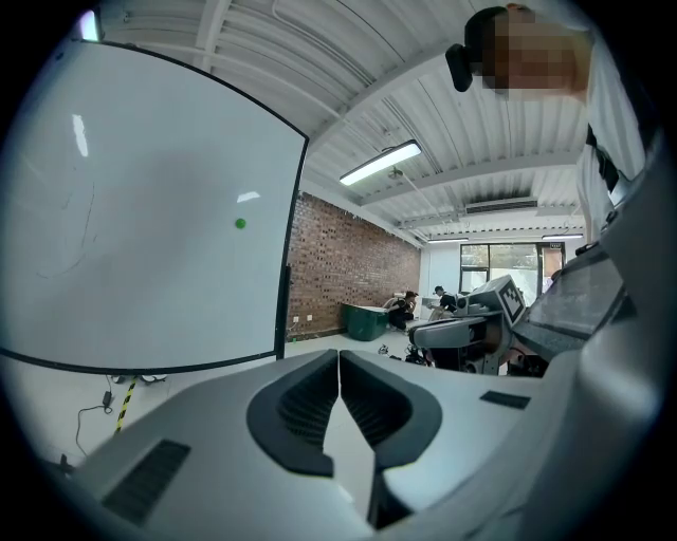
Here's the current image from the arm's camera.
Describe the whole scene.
A wide fisheye view looks past a gripper with dark, ridged fingers into a room with a white ribbed ceiling and a brick wall. A large whiteboard with a green dot on it fills the left side. A person stands close by on the right, and other people are near the windows at the back.
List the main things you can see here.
Whiteboard, gripper, brick wall, ceiling lights, windows, people
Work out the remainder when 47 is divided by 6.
5
From the camera's viewpoint, is point (434, 165) closer in than point (201, 349)?
No.
Report the depth value at the magnet seen at (240, 222). (Unit: m) Number only.
0.46
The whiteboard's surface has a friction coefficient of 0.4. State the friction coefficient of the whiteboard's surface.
The whiteboard's surface has a friction coefficient of 0.4.
Distance of point (389, 207) from the lens? (Unit: m) Number only.
3.83
